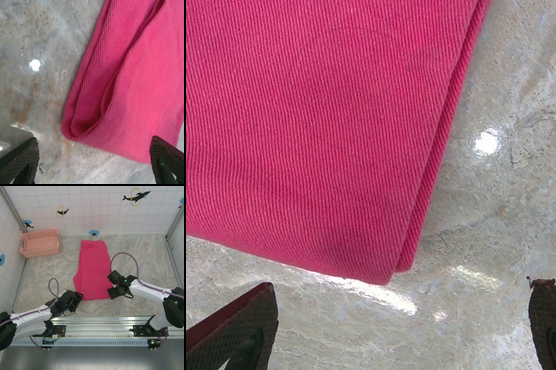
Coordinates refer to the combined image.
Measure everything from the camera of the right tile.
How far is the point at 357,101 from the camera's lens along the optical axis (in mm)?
123

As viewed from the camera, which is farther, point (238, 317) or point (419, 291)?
point (419, 291)

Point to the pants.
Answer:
[299,122]

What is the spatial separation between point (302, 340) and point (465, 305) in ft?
0.27

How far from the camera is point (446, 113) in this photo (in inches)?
4.75

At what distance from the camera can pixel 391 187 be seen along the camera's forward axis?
0.394 feet

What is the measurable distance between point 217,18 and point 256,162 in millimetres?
61

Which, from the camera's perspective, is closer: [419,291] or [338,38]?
[338,38]

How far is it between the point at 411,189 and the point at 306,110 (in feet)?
0.17

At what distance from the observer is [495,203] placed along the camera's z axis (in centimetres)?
13.8

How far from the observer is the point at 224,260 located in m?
0.15

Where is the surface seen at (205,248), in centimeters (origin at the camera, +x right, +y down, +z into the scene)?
(-7.8, 3.0, 15.3)

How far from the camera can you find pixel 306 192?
12.3 centimetres

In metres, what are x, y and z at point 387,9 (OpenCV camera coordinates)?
(0.007, -0.071, 0.124)

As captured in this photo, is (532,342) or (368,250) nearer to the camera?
(368,250)

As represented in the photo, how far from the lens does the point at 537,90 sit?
5.10 inches

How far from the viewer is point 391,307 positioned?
14.9 centimetres

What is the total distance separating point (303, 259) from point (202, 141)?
62 millimetres
